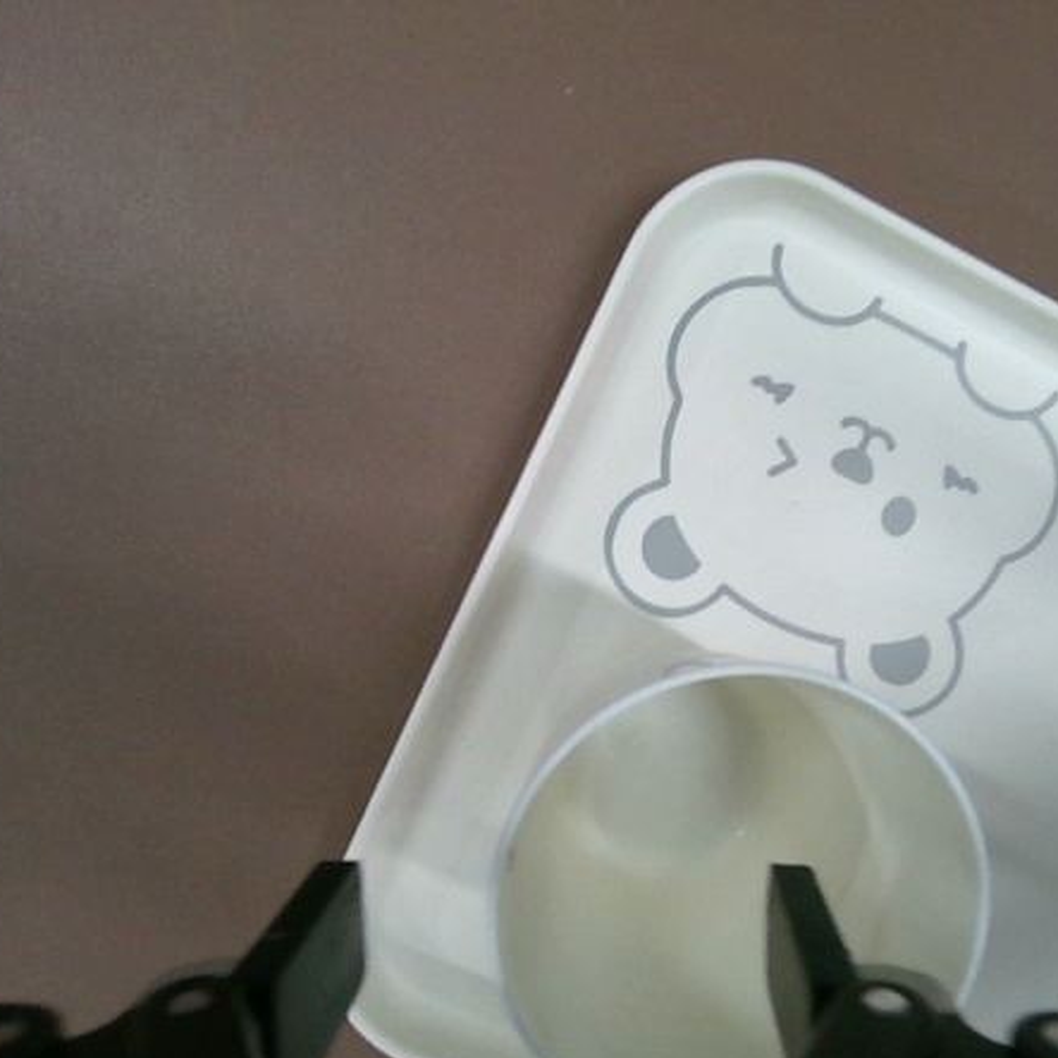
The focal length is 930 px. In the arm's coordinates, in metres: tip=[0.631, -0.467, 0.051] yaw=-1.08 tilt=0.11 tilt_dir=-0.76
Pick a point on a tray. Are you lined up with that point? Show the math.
Tray: pixel (834, 452)
Going straight down, the gripper lands at: (563, 933)
Gap right in the picture ≈ 0.068 m
Gap up in the picture ≈ 0.089 m
Picture right, in the arm's axes = (cos(yaw), sin(yaw)) = (cos(-1.08), sin(-1.08)) = (0.471, -0.882)
Picture up, in the arm's axes = (-sin(yaw), cos(yaw)) = (0.882, 0.471)
Move = gap right * picture right + gap up * picture up = 0.068 * (0.471, -0.882) + 0.089 * (0.882, 0.471) = (0.111, -0.018) m
New position = tip + move = (0.631, -0.467) + (0.111, -0.018) = (0.742, -0.485) m
Length of the move = sqrt(0.111^2 + (-0.018)^2) = 0.112 m
Lined up (within 0.02 m)? 0.112 >= 0.02, so no
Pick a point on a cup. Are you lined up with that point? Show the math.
Cup: pixel (717, 774)
Going straight down, the gripper lands at: (563, 933)
Gap right in the picture ≈ 0.039 m
Gap up in the picture ≈ 0.013 m
Picture right, in the arm's axes = (cos(yaw), sin(yaw)) = (cos(-1.08), sin(-1.08)) = (0.471, -0.882)
Picture up, in the arm's axes = (-sin(yaw), cos(yaw)) = (0.882, 0.471)
Move = gap right * picture right + gap up * picture up = 0.039 * (0.471, -0.882) + 0.013 * (0.882, 0.471) = (0.030, -0.028) m
New position = tip + move = (0.631, -0.467) + (0.030, -0.028) = (0.661, -0.495) m
Length of the move = sqrt(0.030^2 + (-0.028)^2) = 0.041 m
Lined up (within 0.02 m)? 0.041 >= 0.02, so no
